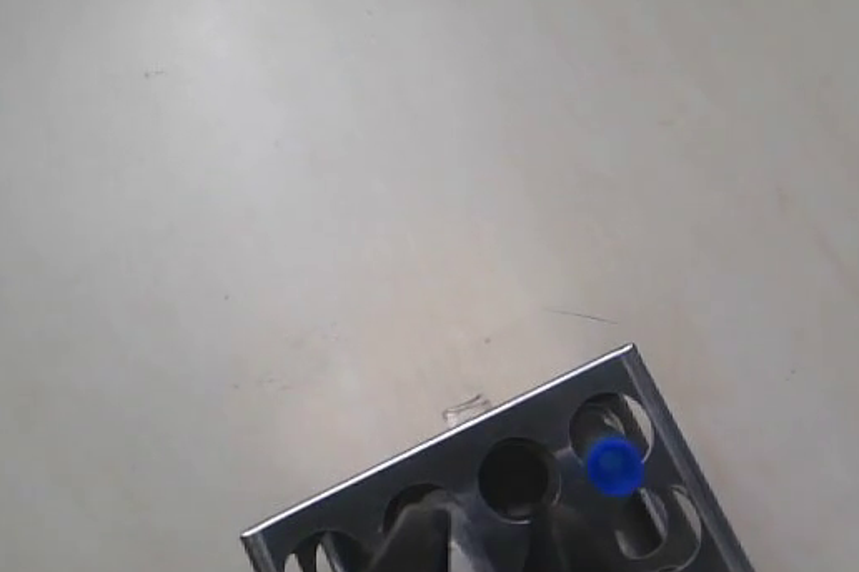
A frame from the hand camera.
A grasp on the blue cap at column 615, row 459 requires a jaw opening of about 1.2 cm.
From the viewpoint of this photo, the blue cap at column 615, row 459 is 17.1 cm away.
